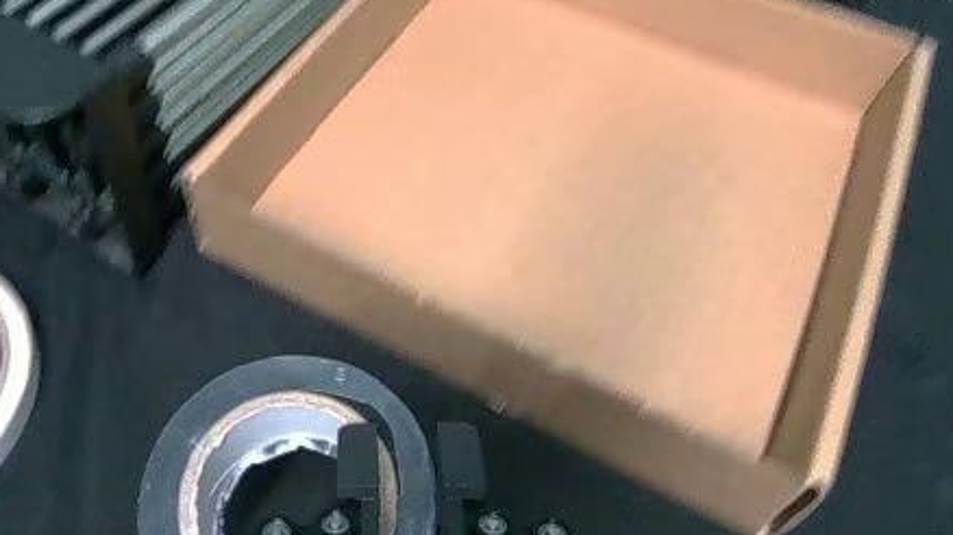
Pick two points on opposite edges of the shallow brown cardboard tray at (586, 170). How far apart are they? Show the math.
Actual size ≈ 20.1 cm
Opposite edges: (327, 25), (874, 308)
Size in the image = √((874 - 327)² + (308 - 25)²) = 616 px
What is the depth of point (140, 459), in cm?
25.2
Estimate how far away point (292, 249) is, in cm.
26.6
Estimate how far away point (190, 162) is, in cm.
30.0
